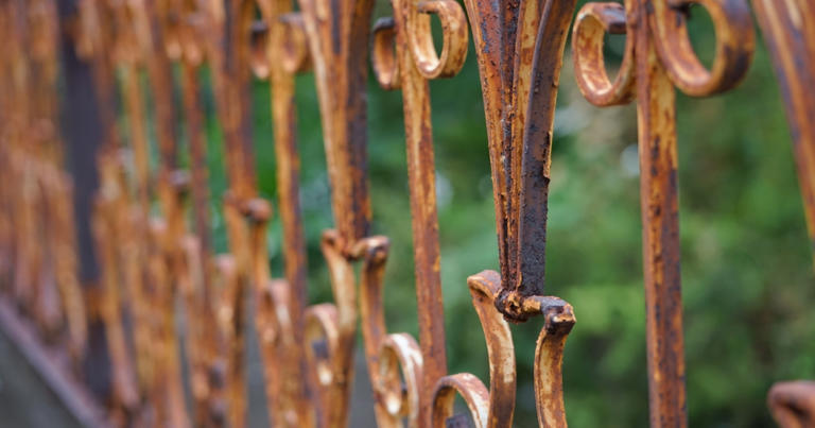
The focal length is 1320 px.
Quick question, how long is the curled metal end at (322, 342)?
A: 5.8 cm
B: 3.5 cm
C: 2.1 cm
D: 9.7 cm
A
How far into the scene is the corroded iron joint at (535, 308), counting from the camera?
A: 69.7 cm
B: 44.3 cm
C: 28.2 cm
A
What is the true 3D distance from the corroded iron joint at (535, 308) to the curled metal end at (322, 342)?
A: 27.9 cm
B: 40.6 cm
A
